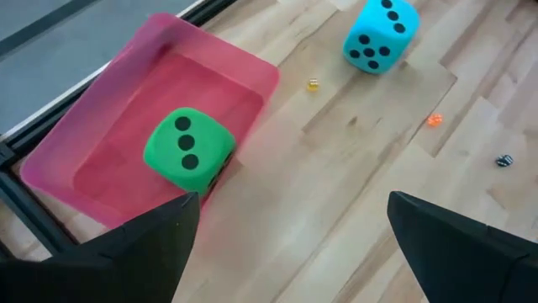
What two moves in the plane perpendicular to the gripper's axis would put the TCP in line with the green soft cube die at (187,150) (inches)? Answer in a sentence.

To line the gripper up with the green soft cube die at (187,150) in its own frame, it should move 3.8 inches to the left and 1.5 inches down.

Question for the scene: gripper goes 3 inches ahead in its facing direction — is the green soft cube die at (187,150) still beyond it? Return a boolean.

True

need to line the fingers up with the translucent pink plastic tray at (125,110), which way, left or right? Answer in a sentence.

In this image, the translucent pink plastic tray at (125,110) sits on the gripper's left.

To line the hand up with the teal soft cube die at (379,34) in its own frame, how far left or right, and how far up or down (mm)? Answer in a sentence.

To center the teal soft cube die at (379,34) on the tool axis, the gripper moves 136 millimetres to the right and 83 millimetres up.

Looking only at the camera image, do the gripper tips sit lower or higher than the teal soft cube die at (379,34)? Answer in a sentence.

In the camera image, the gripper tips appear lower than the teal soft cube die at (379,34).

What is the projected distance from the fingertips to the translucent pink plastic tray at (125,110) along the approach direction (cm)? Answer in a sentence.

Looking down the gripper's axis, the fingertips are behind the translucent pink plastic tray at (125,110) by 27.4 centimetres.

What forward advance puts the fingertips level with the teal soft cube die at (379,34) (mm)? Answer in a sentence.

Ignoring sideways offset, the teal soft cube die at (379,34) is ahead of the fingertips along the gripper's axis by 307 millimetres.

